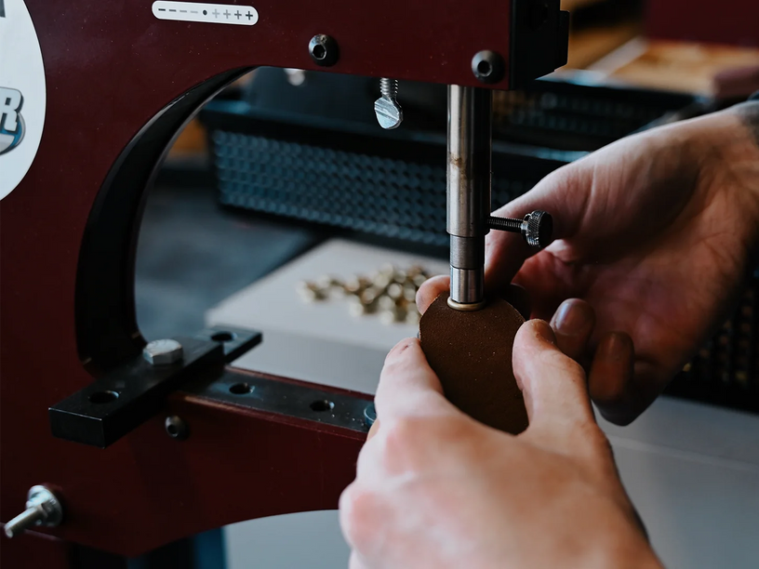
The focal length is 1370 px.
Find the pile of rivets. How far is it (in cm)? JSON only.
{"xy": [372, 293], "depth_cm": 101.5}
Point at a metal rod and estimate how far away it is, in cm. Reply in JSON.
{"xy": [468, 191], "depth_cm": 64.8}
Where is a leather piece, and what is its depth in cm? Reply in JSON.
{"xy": [476, 361], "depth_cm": 66.0}
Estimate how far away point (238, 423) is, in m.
0.712
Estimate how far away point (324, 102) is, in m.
1.163
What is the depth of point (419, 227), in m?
1.071
